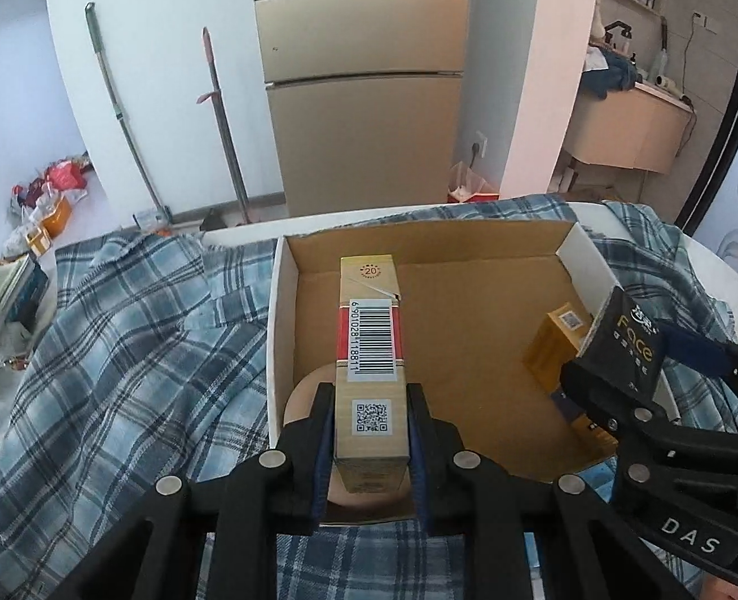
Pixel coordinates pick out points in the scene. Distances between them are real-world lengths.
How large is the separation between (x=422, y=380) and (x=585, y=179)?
204.5 centimetres

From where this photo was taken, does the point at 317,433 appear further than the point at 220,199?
No

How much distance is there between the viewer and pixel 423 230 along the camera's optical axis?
24.6 cm

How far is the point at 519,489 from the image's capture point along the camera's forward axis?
6.7 centimetres

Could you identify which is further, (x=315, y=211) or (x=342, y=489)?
(x=315, y=211)

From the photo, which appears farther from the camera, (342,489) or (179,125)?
(179,125)

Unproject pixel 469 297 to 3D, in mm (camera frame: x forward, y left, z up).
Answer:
(249, -74, 2)

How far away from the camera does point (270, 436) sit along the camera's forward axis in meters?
0.15

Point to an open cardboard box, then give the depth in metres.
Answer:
(484, 307), 0.244 metres

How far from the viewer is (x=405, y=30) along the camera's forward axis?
65.4cm

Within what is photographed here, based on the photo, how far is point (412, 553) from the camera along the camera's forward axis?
0.14 metres

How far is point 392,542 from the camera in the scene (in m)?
0.15

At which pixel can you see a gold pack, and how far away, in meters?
[555,352], 0.183 meters

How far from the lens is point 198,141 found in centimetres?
122.7

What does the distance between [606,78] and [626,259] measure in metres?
1.08

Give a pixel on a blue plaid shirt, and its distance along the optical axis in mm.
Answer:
(135, 352), 197 mm

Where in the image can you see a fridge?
(360, 64)

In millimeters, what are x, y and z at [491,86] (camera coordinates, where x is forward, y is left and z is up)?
(1051, -450, 791)

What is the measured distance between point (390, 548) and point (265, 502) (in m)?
0.13

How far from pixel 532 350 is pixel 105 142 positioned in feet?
5.55

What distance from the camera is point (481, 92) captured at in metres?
1.12
